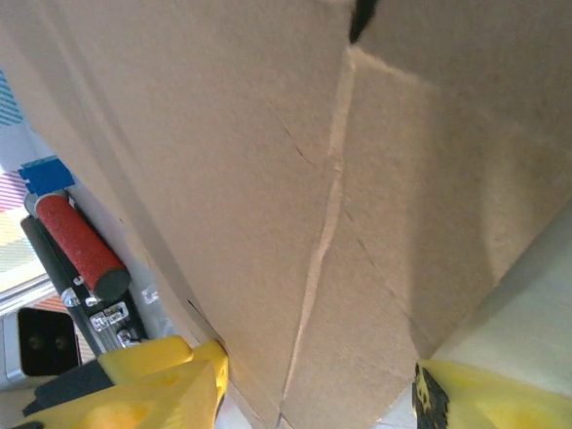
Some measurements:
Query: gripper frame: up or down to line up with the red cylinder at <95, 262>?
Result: Shift down.
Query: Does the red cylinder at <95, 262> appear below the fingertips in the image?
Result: No.
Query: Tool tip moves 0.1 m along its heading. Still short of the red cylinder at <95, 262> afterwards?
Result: Yes
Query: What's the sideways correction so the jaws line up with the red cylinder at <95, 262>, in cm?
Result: Roughly 22.5 cm to the left.
